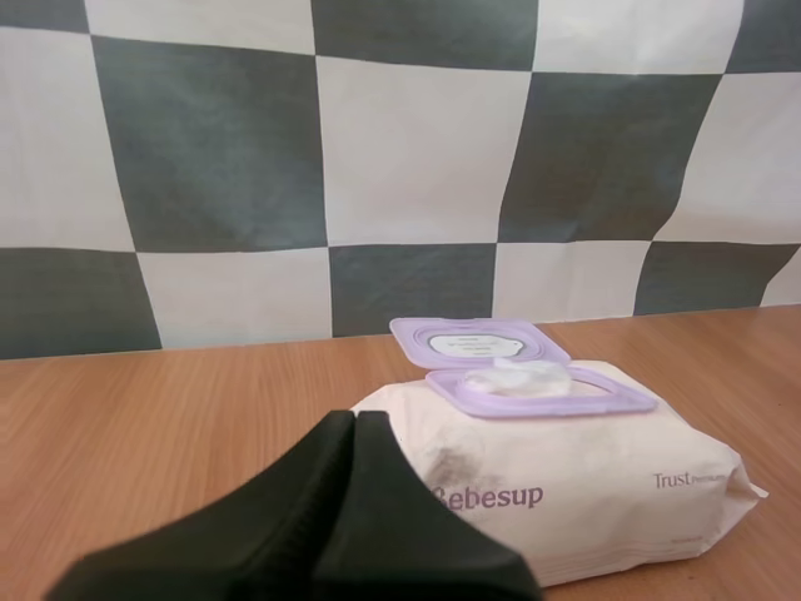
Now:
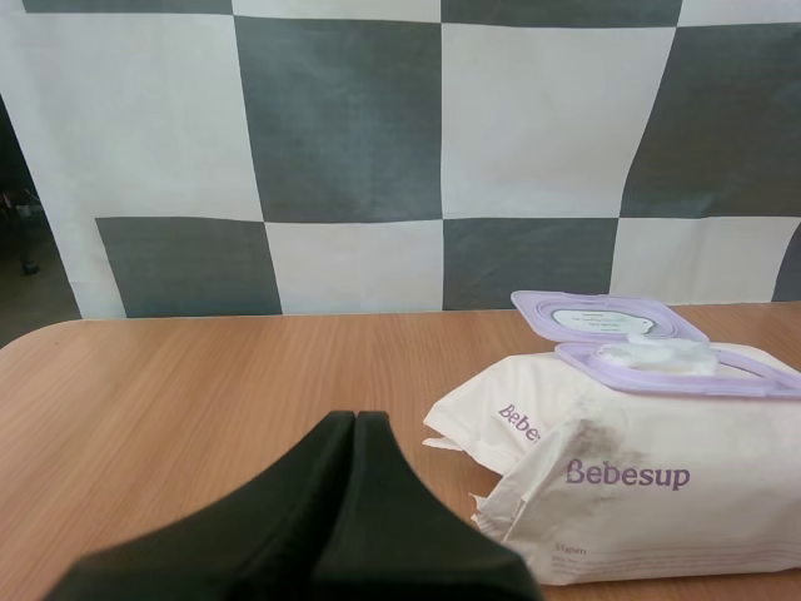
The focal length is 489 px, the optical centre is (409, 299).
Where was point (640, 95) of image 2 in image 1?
[505, 131]
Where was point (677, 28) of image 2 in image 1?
[532, 73]
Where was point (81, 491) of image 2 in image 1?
out of view
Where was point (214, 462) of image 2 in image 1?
[70, 522]
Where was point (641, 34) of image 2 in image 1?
[501, 76]
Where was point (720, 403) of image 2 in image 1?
[572, 421]
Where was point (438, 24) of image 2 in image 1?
[313, 56]
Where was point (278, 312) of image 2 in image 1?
[157, 347]
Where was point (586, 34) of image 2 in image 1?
[452, 73]
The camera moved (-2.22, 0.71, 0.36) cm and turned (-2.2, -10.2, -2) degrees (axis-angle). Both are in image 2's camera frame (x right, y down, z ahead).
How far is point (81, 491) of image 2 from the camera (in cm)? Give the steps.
In image 1: out of view, so can't triangulate
Estimated depth: about 28.7 cm
